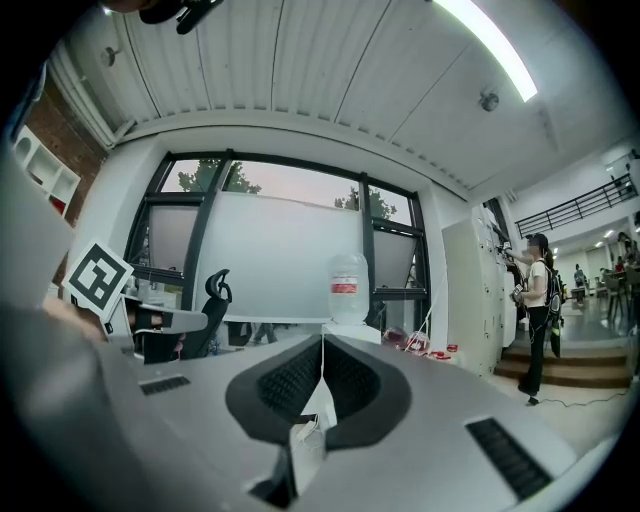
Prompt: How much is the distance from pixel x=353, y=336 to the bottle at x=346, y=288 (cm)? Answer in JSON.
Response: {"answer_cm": 27.3}

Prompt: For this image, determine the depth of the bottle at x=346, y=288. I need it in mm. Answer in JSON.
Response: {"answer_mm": 875}

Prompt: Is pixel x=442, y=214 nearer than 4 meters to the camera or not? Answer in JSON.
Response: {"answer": true}

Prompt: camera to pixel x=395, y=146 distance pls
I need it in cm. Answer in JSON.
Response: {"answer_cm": 159.3}

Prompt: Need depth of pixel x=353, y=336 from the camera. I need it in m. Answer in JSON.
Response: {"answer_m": 0.771}

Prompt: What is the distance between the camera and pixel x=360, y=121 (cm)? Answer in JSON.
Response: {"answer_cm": 134.0}

